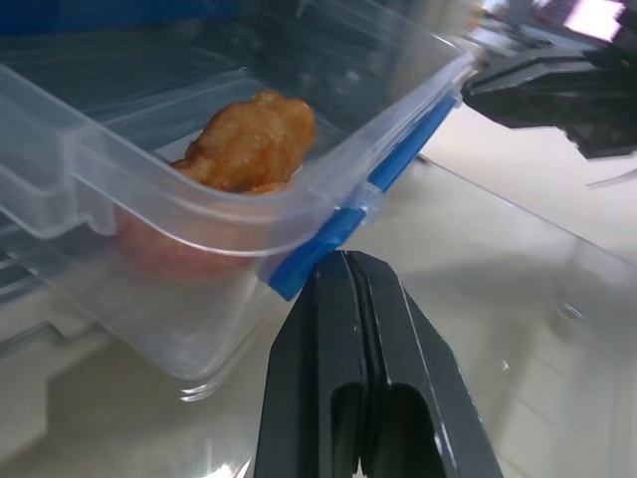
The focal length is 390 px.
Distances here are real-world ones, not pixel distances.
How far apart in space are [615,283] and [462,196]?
0.352 ft

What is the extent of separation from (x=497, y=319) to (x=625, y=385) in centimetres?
6.0

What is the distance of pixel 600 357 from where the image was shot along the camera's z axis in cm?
18.8

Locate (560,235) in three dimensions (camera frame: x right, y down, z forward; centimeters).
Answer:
(16.4, -0.3, 26.4)

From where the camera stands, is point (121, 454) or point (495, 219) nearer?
point (121, 454)

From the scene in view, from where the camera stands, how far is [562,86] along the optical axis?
16.1cm

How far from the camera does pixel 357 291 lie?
0.073 meters

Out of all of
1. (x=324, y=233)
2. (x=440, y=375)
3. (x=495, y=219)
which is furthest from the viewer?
(x=495, y=219)

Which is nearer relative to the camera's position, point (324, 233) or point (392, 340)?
point (392, 340)

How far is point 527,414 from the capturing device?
0.155 m

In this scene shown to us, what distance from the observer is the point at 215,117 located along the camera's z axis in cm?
16.2

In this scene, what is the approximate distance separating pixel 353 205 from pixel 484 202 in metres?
0.209

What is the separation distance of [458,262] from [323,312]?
0.174 m

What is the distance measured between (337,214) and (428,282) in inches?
4.75

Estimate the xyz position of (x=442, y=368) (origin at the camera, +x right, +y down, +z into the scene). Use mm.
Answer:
(19, 20, 61)

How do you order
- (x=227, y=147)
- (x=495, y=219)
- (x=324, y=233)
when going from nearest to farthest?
(x=324, y=233) < (x=227, y=147) < (x=495, y=219)

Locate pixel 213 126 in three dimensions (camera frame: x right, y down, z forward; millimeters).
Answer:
(-42, -46, 157)

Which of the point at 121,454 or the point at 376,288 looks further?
the point at 121,454

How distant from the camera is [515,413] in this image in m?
0.154

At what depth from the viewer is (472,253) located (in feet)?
0.759

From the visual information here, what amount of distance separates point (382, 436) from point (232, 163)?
119mm

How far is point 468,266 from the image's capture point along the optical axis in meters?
0.222

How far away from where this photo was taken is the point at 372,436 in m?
0.061
